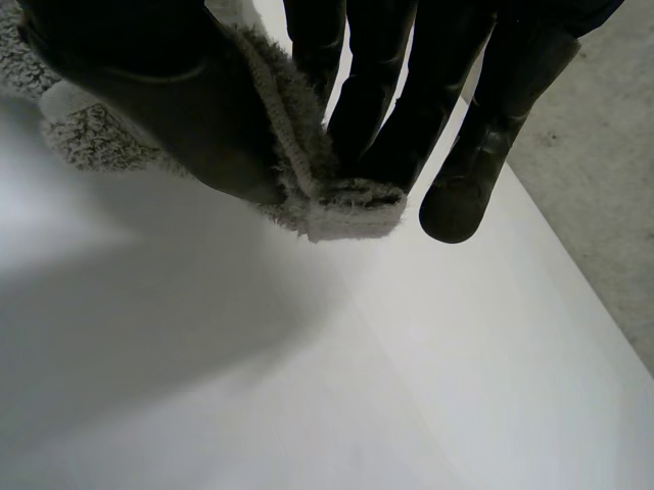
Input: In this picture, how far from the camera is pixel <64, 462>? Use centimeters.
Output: About 11.8 centimeters
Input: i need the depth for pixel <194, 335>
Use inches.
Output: About 6.5 inches
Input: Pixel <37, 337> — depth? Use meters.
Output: About 0.129 meters
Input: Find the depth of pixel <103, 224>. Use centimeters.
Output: About 16.2 centimeters
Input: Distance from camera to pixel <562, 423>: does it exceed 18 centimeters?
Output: Yes
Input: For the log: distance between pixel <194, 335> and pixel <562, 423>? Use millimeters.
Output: About 333 millimeters
